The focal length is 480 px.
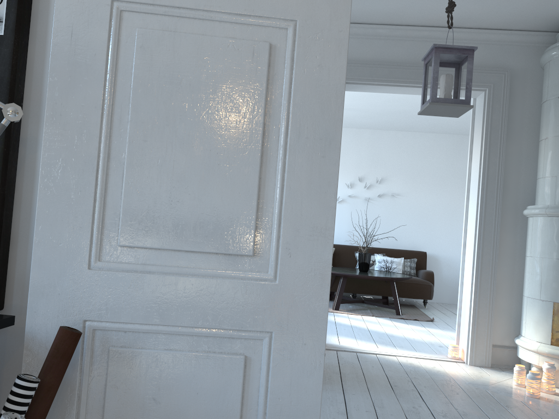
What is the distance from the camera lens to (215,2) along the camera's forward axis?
43.4 inches

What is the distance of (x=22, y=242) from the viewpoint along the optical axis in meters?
1.25

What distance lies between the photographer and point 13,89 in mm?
1219

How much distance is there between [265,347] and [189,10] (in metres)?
0.79

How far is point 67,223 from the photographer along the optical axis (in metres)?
1.07

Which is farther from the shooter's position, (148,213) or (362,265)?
(362,265)

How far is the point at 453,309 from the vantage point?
7.32 meters

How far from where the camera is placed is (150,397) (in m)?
1.08

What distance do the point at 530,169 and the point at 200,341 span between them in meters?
3.83

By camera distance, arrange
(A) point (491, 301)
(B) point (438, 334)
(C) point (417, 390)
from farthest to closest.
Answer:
(B) point (438, 334) > (A) point (491, 301) > (C) point (417, 390)

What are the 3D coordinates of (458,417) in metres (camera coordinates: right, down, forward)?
(1.04, 1.15, 2.80)

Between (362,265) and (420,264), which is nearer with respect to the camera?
(362,265)

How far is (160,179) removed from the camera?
1.09 metres

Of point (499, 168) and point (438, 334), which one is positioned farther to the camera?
point (438, 334)

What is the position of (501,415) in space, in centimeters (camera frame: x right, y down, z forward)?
(132, 118, 289)

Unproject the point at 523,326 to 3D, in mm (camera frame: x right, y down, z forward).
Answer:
(1916, 849, 3796)

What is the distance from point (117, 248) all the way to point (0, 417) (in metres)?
0.39

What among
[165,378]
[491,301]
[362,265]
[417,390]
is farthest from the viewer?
[362,265]

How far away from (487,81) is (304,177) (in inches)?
141

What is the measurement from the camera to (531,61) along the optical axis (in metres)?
4.11

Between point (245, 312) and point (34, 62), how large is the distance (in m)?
0.85

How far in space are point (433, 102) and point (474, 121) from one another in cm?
213

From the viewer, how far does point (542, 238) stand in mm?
3657
